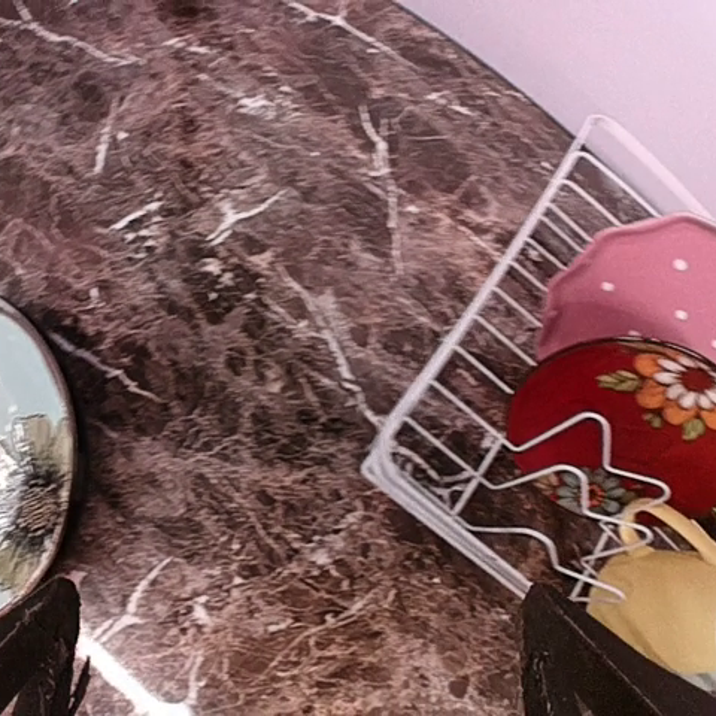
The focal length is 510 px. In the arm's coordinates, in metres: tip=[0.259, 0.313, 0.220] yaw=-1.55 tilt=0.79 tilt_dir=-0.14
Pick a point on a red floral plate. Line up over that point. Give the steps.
Red floral plate: at (633, 425)
Spot straight below the gripper: (247, 559)
Offset right in the picture ≈ 0.214 m
Offset up in the picture ≈ 0.063 m
Picture right, in the arm's axes = (cos(yaw), sin(yaw)) = (cos(-1.55), sin(-1.55)) = (0.021, -1.000)
Picture up, in the arm's axes = (-sin(yaw), cos(yaw)) = (1.000, 0.021)
Move = offset right × picture right + offset up × picture up = 0.214 × (0.021, -1.000) + 0.063 × (1.000, 0.021) = (0.067, -0.213) m
Goal = tip + move = (0.259, 0.313) + (0.067, -0.213) = (0.326, 0.100) m
Distance to move = √(0.067² + (-0.213)²) = 0.223 m
Lined up before moving (within 0.02 m)? 0.223 ≥ 0.02, so no
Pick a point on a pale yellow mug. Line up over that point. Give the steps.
Pale yellow mug: at (685, 604)
Spot straight below the gripper: (247, 559)
Offset right in the picture ≈ 0.230 m
Offset up in the picture ≈ -0.045 m
Picture right, in the arm's axes = (cos(yaw), sin(yaw)) = (cos(-1.55), sin(-1.55)) = (0.021, -1.000)
Picture up, in the arm's axes = (-sin(yaw), cos(yaw)) = (1.000, 0.021)
Move = offset right × picture right + offset up × picture up = 0.230 × (0.021, -1.000) + (-0.045) × (1.000, 0.021) = (-0.040, -0.231) m
Goal = tip + move = (0.259, 0.313) + (-0.040, -0.231) = (0.219, 0.082) m
Distance to move = √((-0.040)² + (-0.231)²) = 0.234 m
Lined up before moving (within 0.02 m)? 0.234 ≥ 0.02, so no
